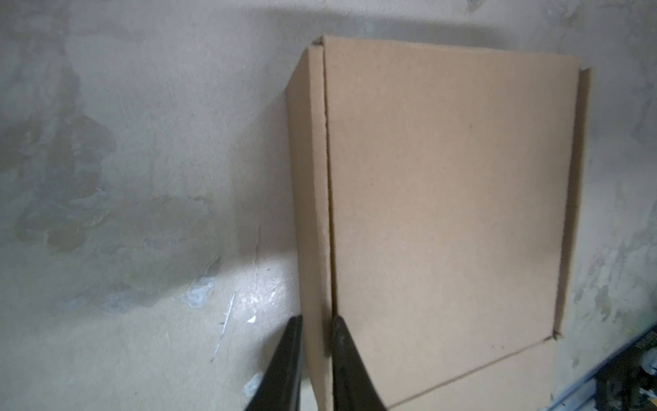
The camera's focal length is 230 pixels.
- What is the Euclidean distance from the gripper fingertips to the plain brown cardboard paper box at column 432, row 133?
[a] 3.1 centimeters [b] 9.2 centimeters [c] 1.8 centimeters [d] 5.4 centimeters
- b
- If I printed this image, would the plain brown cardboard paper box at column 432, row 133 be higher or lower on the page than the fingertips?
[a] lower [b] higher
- b
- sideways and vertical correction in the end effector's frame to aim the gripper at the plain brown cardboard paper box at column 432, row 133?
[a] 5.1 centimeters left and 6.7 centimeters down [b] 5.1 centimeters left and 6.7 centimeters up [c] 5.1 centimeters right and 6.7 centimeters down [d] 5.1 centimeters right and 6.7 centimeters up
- d
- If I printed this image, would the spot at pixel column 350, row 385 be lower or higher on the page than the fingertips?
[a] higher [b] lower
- b
